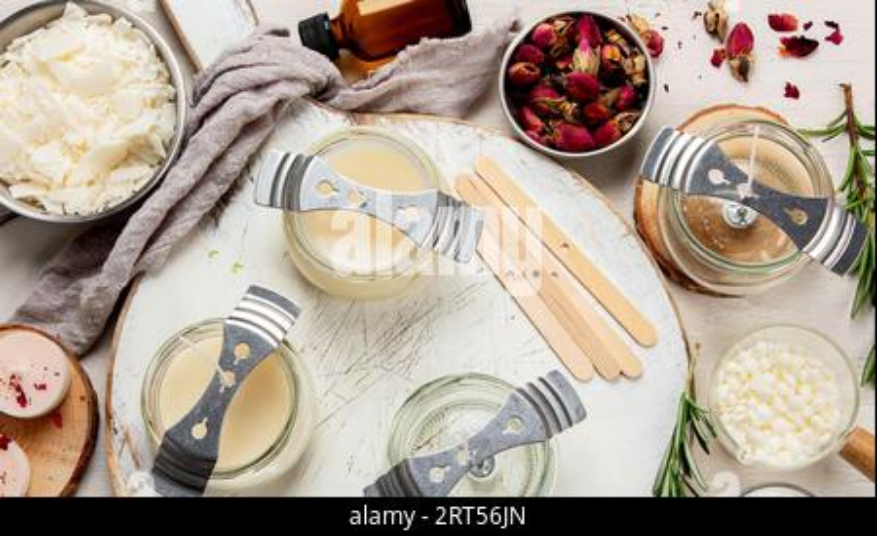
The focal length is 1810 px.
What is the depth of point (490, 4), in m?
0.868
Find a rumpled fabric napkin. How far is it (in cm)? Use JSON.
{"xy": [230, 147], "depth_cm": 82.5}
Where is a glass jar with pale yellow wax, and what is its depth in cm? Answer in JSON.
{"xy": [250, 414], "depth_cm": 78.5}
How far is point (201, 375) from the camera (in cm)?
79.1
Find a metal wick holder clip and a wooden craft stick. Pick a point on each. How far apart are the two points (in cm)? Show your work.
Metal wick holder clip: pixel (377, 203), depth ≈ 78.2 cm
Wooden craft stick: pixel (554, 285), depth ≈ 81.9 cm
Gap across the image ≈ 8.7 cm
Depth gap = 81.9 - 78.2 = 3.7 cm
Distance = √(gap across the image² + depth gap²) = √(8.7² + 3.7²) = 9.5 cm
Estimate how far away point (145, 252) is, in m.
0.817
